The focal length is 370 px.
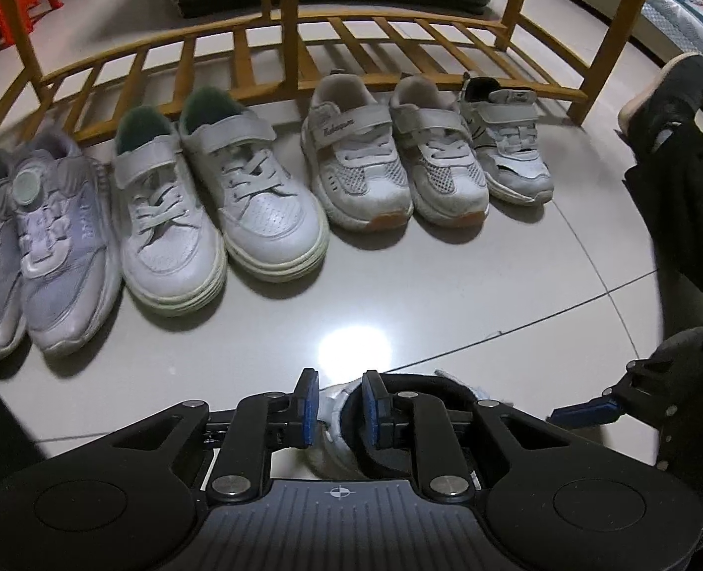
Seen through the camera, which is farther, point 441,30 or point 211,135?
point 441,30

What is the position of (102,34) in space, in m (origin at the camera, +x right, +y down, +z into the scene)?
(-0.525, -0.545, 0.520)

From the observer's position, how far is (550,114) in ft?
1.445

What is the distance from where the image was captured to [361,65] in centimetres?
36.2

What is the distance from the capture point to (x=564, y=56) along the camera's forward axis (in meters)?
0.406

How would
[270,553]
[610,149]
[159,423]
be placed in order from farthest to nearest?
[610,149] → [159,423] → [270,553]

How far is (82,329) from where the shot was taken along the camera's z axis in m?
0.208

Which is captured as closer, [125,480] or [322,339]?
[125,480]

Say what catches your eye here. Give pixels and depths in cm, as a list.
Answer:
- wooden rack (263, 63): 43.1 cm
- lone matching sneaker (511, 142): 31.2 cm

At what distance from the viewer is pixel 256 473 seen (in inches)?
2.48

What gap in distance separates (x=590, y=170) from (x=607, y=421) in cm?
33.7

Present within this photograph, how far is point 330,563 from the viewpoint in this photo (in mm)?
42

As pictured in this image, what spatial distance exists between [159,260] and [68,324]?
0.082m

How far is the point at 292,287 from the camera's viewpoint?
27.1cm

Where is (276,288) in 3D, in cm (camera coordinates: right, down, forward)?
(-5.6, 0.2, 27.0)

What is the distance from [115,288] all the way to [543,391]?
33.5 centimetres

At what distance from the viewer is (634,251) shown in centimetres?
33.2

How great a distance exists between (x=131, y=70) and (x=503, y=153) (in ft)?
1.451
